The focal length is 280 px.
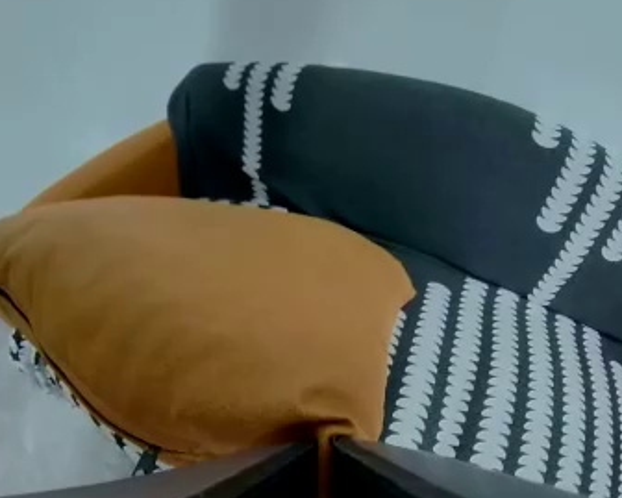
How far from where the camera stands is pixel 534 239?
1.328 ft

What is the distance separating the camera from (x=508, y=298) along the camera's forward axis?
1.486 ft

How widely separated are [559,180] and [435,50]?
0.947 ft

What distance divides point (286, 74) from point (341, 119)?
14.6cm

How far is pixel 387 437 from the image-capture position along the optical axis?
0.287 m

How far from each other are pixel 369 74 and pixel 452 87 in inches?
5.63

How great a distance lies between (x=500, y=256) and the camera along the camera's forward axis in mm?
447

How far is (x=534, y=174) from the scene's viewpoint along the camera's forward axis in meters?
0.375

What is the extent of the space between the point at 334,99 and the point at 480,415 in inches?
21.93

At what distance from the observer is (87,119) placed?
95.8cm

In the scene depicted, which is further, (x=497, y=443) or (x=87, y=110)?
(x=87, y=110)

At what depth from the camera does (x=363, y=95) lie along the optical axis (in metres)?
0.465

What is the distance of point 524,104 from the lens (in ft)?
1.251

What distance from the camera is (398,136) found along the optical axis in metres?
0.460

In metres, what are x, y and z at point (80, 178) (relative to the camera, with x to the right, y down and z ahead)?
(-0.475, -0.163, 0.499)

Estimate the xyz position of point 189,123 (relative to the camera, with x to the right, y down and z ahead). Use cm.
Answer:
(-28.9, -31.0, 64.3)

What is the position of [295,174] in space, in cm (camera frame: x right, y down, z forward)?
(-3.3, -15.3, 58.2)

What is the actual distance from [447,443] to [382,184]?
431 millimetres

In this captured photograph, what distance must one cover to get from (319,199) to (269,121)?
0.188 metres

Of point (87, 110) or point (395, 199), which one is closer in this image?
point (395, 199)

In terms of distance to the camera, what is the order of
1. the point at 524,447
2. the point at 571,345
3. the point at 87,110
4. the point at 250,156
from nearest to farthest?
the point at 524,447, the point at 571,345, the point at 250,156, the point at 87,110

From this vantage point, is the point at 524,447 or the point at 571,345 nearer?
the point at 524,447

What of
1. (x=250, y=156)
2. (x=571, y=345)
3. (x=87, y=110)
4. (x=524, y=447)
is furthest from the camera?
(x=87, y=110)
